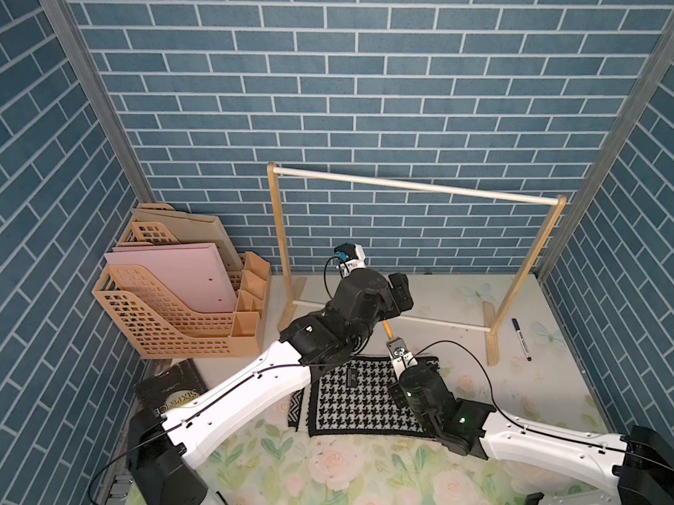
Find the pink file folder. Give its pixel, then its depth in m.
(193, 277), 0.929 m
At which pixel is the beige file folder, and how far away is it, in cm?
(191, 228), 96.6 cm
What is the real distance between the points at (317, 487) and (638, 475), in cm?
60.0
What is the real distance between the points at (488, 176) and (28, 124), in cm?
99.6
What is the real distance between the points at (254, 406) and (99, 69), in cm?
82.5
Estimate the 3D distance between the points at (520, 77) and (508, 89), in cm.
3.0
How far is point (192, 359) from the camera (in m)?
1.018
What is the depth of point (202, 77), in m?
0.820
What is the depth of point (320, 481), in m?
0.830
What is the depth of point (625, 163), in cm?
90.9
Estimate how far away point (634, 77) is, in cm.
82.4
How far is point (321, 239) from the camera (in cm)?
116.3
